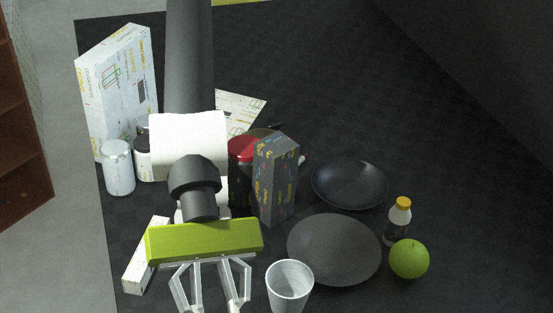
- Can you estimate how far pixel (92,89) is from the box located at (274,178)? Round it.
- distance from the box located at (274,178) to pixel (92,89) is roughly 0.4m
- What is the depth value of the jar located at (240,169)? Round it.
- The z-distance from the camera to the jar located at (240,169) is 1.2m.
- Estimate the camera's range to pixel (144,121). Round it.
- The distance between the camera and pixel (144,121) comes out to 1.3m.
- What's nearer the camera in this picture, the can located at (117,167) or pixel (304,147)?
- Of the can located at (117,167) and pixel (304,147), the shallower in depth is the can located at (117,167).
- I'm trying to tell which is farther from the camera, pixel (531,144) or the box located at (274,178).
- Between pixel (531,144) and the box located at (274,178), the greater distance from the camera belongs to pixel (531,144).
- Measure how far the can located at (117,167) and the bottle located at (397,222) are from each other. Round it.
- The real-world distance between the can located at (117,167) and the bottle located at (397,222) is approximately 0.6m.
